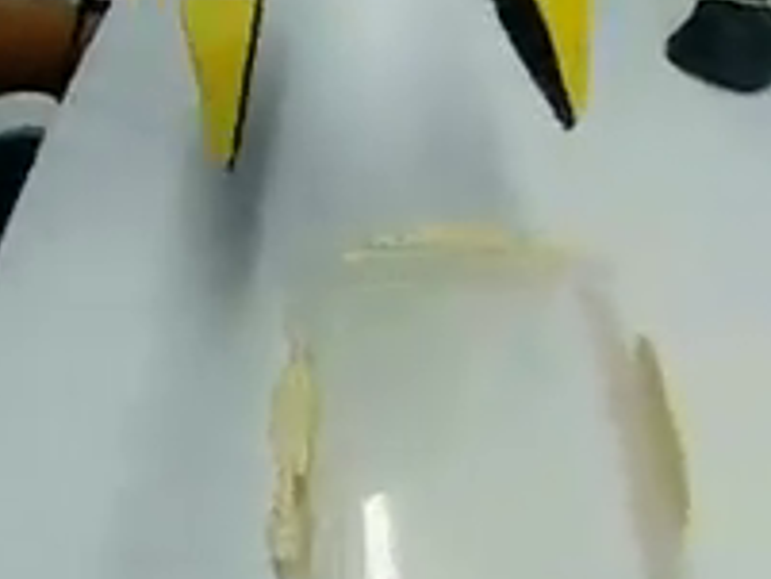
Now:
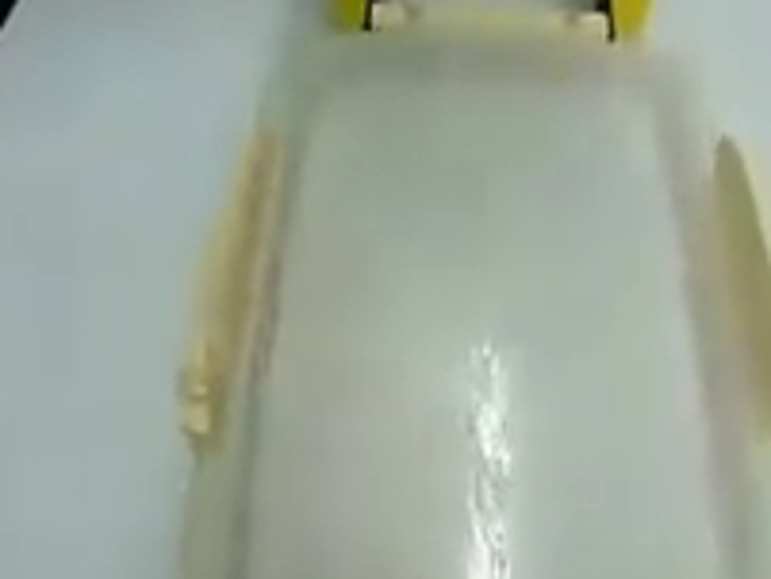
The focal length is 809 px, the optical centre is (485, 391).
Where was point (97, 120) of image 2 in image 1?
[113, 309]
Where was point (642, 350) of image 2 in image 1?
[563, 478]
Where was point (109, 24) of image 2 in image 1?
[105, 221]
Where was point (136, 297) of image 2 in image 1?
[173, 458]
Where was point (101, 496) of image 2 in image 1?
out of view
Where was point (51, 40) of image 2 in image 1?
[56, 233]
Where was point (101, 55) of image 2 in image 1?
[104, 250]
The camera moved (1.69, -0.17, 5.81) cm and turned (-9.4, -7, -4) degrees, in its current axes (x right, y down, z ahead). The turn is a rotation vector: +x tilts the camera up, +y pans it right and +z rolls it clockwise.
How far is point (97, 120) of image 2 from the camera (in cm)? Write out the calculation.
Same point in image 1: (113, 309)
Lens distortion: too large to triangulate
Estimated depth: about 19.4 cm
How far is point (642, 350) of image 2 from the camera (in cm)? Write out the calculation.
Same point in image 1: (563, 478)
Lens distortion: small
With the camera's turn undone = (563, 478) rotated by (9.4, 7, 4) degrees = (662, 354)
Parallax in x = 662 - 642 = 20 px
Pixels from centre = 662 - 485 = 177 px
Depth = (focal length * move right - pixels from centre * move ahead) / parallax = (809 * 1.69 - 177 * 5.81) / 20 = (1367.21 - 1028.37) / 20 = 338.84 / 20 = 16.9 cm
